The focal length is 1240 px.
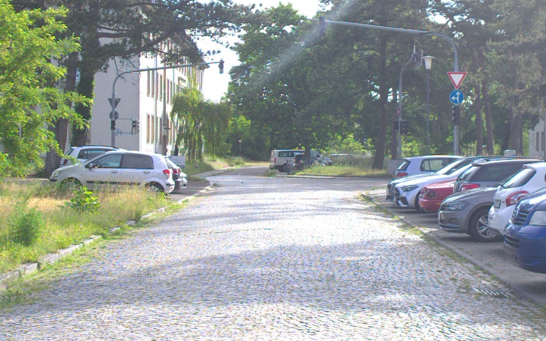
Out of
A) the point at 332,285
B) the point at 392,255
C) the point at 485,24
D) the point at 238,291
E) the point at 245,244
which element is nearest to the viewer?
the point at 238,291

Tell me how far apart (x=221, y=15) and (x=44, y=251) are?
1531 inches

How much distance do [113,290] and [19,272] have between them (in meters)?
1.88

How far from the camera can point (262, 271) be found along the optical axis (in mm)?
15435

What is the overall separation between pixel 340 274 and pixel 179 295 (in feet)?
9.95

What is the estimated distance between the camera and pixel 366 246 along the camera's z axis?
2031 centimetres

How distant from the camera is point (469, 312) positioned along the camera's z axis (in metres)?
12.5

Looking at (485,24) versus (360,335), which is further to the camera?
(485,24)

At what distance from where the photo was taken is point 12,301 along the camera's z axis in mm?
13441

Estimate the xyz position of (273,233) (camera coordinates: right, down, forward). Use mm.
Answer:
(14, 1147, 22594)

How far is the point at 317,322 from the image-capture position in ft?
36.7

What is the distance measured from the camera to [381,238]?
22105 millimetres

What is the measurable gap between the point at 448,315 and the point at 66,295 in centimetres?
440

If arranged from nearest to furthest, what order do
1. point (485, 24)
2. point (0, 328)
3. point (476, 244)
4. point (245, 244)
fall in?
point (0, 328)
point (245, 244)
point (476, 244)
point (485, 24)

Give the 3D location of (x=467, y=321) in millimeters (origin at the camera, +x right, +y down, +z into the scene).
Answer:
(1833, 1411, 11636)

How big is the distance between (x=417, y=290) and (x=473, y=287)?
0.99 meters

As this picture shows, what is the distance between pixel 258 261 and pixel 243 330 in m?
6.29

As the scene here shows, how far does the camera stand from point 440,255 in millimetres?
19608

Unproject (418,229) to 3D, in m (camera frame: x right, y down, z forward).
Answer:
(3.10, 1.24, 26.37)

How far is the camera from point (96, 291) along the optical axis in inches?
549

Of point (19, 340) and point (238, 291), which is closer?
point (19, 340)

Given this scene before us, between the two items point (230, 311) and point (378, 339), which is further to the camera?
point (230, 311)

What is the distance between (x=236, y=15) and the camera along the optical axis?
55614 millimetres
